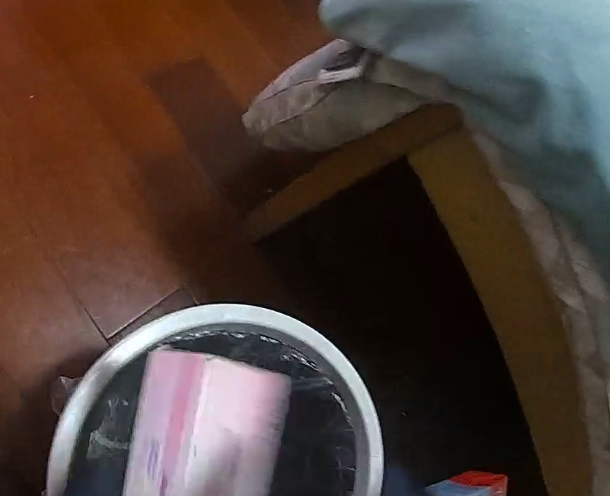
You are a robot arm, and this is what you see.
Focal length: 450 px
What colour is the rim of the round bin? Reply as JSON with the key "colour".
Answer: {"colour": "white"}
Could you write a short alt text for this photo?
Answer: Pink box over a bin beside a bed
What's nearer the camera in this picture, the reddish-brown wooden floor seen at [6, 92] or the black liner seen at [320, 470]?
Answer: the black liner
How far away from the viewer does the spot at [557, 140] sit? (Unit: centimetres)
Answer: 19.1 cm
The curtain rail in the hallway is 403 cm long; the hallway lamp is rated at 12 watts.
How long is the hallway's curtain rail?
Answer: 403 cm
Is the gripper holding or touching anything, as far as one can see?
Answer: No gripper is clearly visible
